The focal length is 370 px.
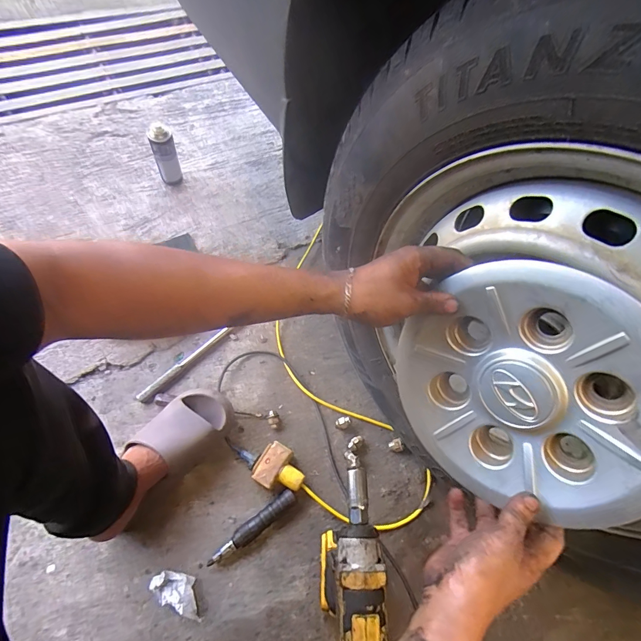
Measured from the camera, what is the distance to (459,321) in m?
0.398

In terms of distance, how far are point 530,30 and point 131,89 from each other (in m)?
1.155

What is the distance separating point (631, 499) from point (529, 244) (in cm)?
22.8

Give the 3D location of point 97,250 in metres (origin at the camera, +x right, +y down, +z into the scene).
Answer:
(-0.178, -0.056, 0.295)

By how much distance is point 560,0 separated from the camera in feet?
0.792

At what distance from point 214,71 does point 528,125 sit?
115.8 cm

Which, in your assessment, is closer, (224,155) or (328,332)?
(328,332)

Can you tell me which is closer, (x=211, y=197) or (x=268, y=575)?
(x=268, y=575)

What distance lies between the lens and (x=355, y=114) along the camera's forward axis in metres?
0.434

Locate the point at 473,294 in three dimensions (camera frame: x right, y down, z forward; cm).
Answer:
(14.9, -2.5, 35.6)

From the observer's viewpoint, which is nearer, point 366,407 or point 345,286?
point 345,286

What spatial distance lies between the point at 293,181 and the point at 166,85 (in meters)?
0.787

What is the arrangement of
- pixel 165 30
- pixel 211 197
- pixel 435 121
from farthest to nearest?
1. pixel 165 30
2. pixel 211 197
3. pixel 435 121

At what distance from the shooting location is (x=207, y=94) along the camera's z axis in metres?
1.093

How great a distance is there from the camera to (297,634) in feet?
1.913

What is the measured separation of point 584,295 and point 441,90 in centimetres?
21.1

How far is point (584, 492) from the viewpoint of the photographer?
32.4 centimetres

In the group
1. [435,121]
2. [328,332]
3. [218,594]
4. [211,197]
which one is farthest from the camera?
[211,197]

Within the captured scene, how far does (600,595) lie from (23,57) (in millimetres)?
1905

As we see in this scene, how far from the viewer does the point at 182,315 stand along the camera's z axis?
329mm

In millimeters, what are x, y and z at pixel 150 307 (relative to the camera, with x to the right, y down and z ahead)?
(-146, -11, 316)

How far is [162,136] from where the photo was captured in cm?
81.5

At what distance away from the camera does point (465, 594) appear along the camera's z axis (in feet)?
0.950
